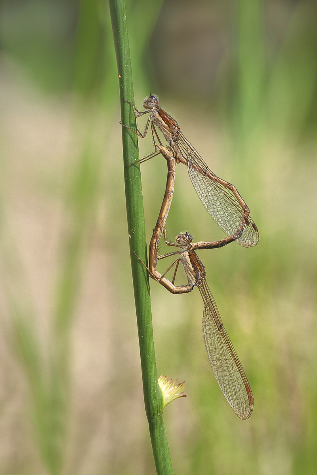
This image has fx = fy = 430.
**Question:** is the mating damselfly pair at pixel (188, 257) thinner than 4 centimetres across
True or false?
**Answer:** True.

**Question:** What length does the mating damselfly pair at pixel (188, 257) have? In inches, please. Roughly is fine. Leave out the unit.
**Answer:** 2

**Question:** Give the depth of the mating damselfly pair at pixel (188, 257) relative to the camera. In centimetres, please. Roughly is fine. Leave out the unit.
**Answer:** 7

